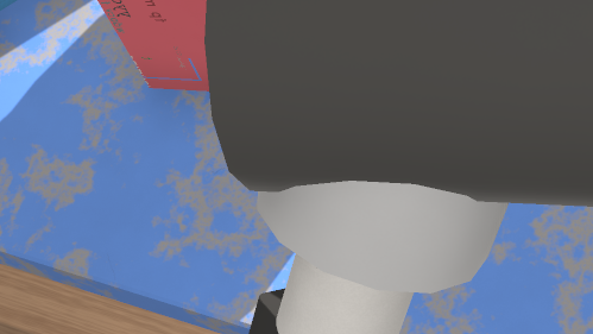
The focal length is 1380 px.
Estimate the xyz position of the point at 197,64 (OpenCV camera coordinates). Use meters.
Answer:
(-0.056, -0.058, 0.789)

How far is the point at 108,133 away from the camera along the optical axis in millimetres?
817

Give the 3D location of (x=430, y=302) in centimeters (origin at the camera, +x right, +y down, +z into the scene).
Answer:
(7.0, 7.1, 72.3)

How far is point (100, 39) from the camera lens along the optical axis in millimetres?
852

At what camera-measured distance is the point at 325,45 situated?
37.3cm

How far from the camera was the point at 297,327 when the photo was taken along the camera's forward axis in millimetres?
457

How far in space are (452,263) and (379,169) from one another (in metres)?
0.047

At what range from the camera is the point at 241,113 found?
0.387 metres

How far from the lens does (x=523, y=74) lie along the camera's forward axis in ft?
1.187

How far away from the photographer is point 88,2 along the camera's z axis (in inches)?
34.15

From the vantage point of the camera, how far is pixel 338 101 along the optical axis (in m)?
0.378

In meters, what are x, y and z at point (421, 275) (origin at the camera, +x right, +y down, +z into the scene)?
(0.038, 0.033, 0.418)

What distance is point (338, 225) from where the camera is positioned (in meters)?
0.410
